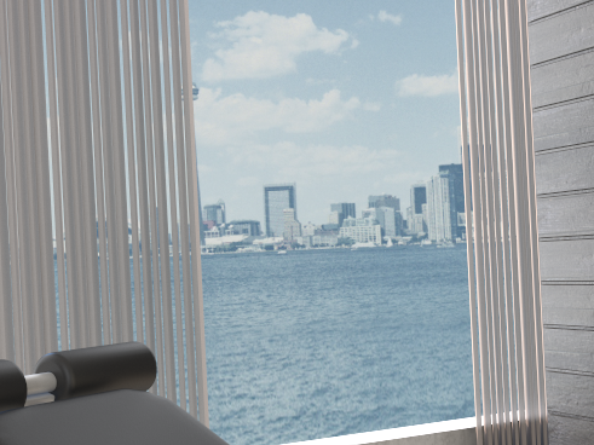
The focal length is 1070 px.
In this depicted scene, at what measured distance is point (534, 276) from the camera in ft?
12.0

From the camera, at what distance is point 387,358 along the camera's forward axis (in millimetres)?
32125

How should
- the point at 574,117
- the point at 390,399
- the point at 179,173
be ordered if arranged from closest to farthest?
the point at 574,117 < the point at 179,173 < the point at 390,399

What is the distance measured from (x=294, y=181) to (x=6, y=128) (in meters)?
29.7

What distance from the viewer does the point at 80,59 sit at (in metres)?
3.03

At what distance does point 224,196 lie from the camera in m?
32.8

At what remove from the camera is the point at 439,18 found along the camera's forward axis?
3223 centimetres

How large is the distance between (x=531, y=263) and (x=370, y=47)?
29.4 meters

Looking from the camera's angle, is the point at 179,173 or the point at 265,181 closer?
the point at 179,173

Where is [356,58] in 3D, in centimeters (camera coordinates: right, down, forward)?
(180, -494, 3248)

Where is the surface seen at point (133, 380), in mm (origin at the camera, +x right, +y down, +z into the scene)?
(-245, 239, 1652)

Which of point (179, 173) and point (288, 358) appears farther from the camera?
point (288, 358)

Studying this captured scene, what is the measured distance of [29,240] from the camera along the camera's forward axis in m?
3.00

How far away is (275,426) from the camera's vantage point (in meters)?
32.4

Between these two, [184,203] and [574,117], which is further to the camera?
[184,203]

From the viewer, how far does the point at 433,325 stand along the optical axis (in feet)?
105

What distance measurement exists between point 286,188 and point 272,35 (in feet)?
15.1

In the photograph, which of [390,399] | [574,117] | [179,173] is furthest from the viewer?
[390,399]

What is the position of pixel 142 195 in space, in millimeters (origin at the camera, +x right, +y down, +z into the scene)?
(-431, -76, 3080)

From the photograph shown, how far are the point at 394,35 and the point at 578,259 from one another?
30103mm

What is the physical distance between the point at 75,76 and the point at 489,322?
1525mm

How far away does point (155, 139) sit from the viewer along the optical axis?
3.11m

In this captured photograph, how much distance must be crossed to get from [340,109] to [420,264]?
525 centimetres
